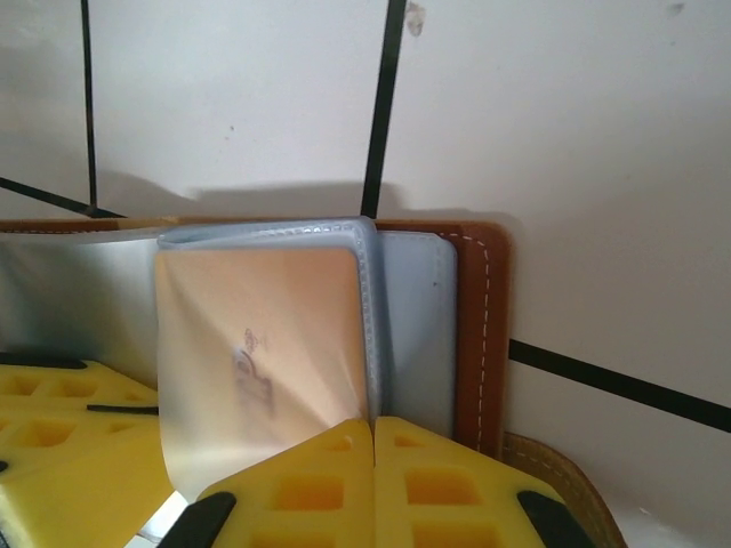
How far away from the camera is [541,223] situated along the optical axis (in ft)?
0.255

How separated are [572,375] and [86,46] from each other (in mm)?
154

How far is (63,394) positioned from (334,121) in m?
0.097

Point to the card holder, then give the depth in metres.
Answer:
(480, 331), 0.085 metres

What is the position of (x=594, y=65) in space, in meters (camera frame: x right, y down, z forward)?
(0.036, -0.033, 0.069)

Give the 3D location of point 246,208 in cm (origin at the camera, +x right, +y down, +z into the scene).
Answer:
(-2.9, -1.7, 11.1)

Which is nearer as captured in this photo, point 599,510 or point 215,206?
point 599,510

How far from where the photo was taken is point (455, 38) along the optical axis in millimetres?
79

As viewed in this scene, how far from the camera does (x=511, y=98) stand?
76 mm

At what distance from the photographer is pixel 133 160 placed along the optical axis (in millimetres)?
129

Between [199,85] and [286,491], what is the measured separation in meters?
0.095

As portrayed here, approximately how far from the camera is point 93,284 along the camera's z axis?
12.3cm

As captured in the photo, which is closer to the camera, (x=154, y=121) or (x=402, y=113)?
(x=402, y=113)

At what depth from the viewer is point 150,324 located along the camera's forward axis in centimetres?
11.6

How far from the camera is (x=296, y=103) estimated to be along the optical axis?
0.098 metres

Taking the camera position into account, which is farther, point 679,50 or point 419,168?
point 419,168

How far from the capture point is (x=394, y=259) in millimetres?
85
